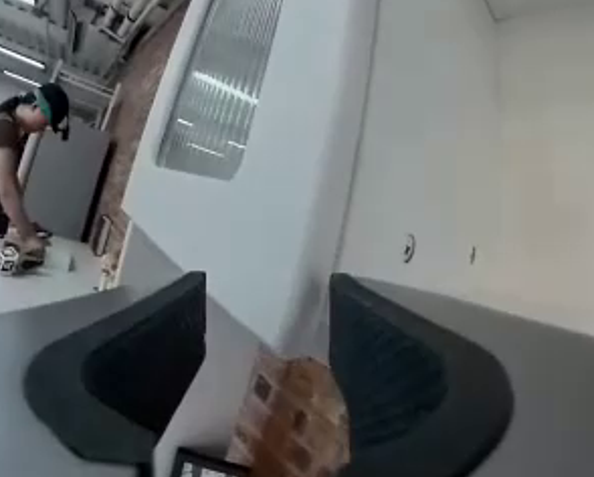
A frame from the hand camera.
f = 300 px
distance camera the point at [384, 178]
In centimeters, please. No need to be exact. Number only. 14
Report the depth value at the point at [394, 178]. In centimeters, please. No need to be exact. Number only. 14
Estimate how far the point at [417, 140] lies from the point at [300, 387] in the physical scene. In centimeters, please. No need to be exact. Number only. 48
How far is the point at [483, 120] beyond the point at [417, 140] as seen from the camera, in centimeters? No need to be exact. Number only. 8
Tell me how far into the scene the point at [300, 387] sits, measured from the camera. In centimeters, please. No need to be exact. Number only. 53
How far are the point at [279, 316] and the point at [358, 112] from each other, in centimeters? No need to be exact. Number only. 9
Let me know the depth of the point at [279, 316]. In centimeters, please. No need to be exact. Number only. 12
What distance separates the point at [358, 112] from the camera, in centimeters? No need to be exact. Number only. 11
